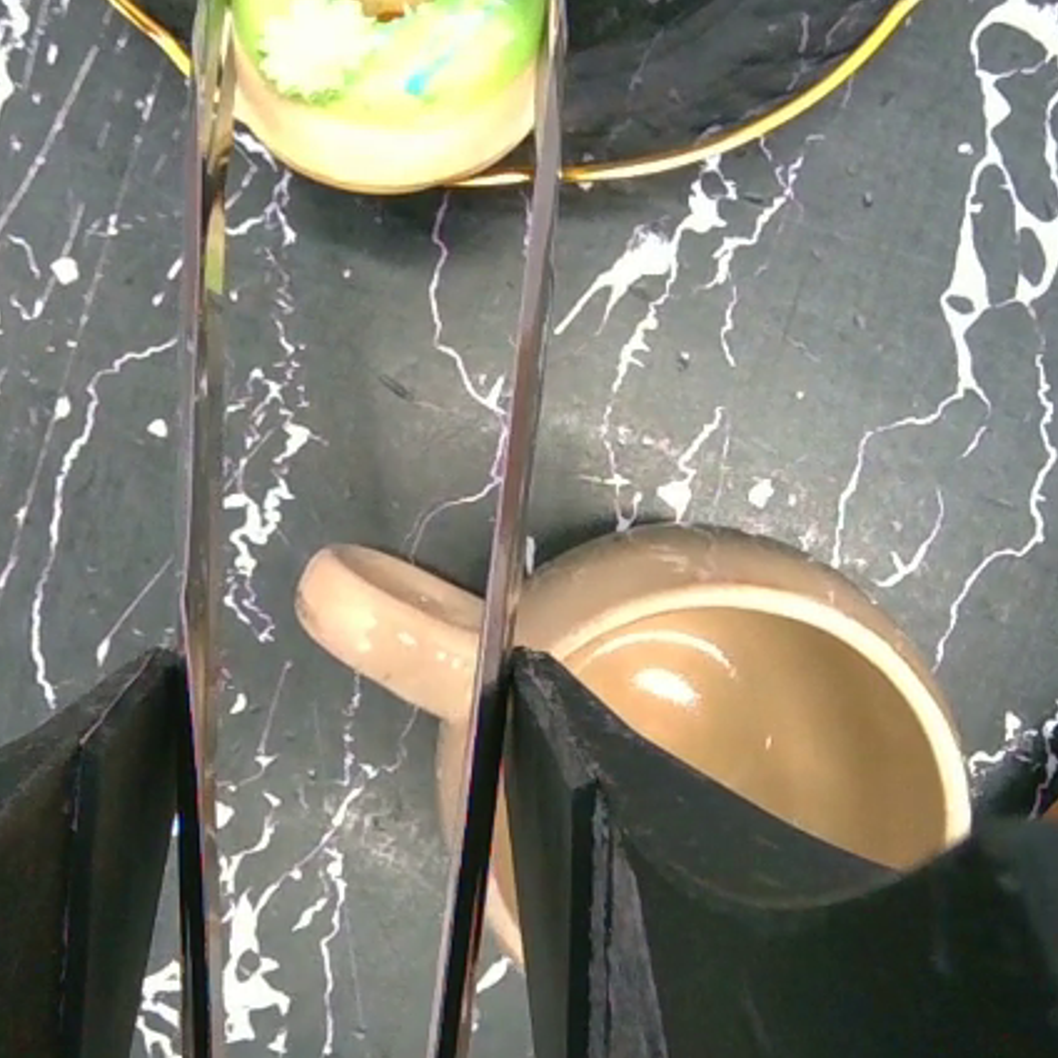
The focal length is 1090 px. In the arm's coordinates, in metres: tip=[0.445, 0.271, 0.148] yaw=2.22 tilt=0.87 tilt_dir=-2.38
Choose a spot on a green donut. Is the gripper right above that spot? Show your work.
Green donut: at (427, 53)
Spot straight below the gripper: (389, 636)
Error right in the picture: about 0.011 m
Error up in the picture: about 0.095 m
Picture right, in the arm's axes = (cos(yaw), sin(yaw)) = (cos(2.22), sin(2.22)) = (-0.605, 0.797)
Picture up, in the arm's axes = (-sin(yaw), cos(yaw)) = (-0.797, -0.605)
Move = error right * picture right + error up * picture up = 0.011 * (-0.605, 0.797) + 0.095 * (-0.797, -0.605) = (-0.082, -0.049) m
Target = tip + move = (0.445, 0.271) + (-0.082, -0.049) = (0.363, 0.222) m
Length of the move = sqrt((-0.082)^2 + (-0.049)^2) = 0.096 m
Lined up (within 0.02 m)? 0.096 >= 0.02, so no
